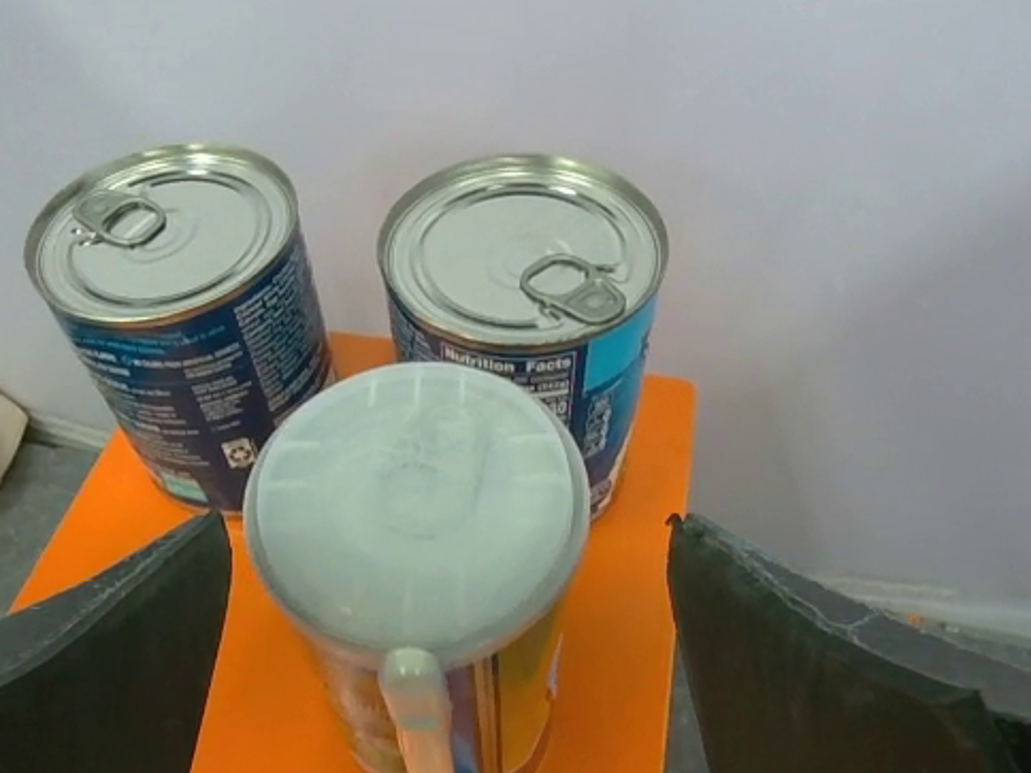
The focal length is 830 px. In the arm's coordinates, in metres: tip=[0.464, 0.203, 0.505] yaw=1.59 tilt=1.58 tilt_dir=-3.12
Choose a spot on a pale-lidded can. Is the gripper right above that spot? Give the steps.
Pale-lidded can: at (416, 518)
Going straight down, the gripper lands at: (445, 541)
Error right in the image ≈ -0.005 m
Error up in the image ≈ 0.005 m
Image right, in the arm's axes = (cos(yaw), sin(yaw)) = (cos(1.59), sin(1.59)) = (-0.019, 1.000)
Image up, in the arm's axes = (-sin(yaw), cos(yaw)) = (-1.000, -0.019)
Move = error right · image right + error up · image up = -0.005 · (-0.019, 1.000) + 0.005 · (-1.000, -0.019) = (-0.005, -0.005) m
New position = tip + move = (0.464, 0.203) + (-0.005, -0.005) = (0.459, 0.198) m
Length of the move = √((-0.005)² + (-0.005)²) = 0.007 m
Lined up (within 0.02 m)? 0.007 < 0.02, so yes
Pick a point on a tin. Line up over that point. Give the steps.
Tin: at (169, 262)
Going straight down, the gripper lands at: (445, 541)
Error right in the image ≈ -0.087 m
Error up in the image ≈ 0.124 m
Image right, in the arm's axes = (cos(yaw), sin(yaw)) = (cos(1.59), sin(1.59)) = (-0.019, 1.000)
Image up, in the arm's axes = (-sin(yaw), cos(yaw)) = (-1.000, -0.019)
Move = error right · image right + error up · image up = -0.087 · (-0.019, 1.000) + 0.124 · (-1.000, -0.019) = (-0.122, -0.089) m
New position = tip + move = (0.464, 0.203) + (-0.122, -0.089) = (0.342, 0.114) m
Length of the move = √((-0.122)² + (-0.089)²) = 0.151 m
Lined up to begin with (within 0.02 m)? 0.151 ≥ 0.02, so no
